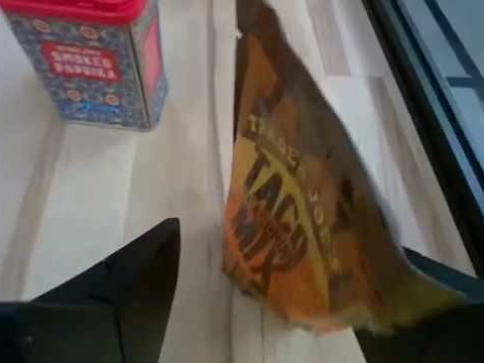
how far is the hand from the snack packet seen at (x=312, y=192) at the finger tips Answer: roughly 38 mm
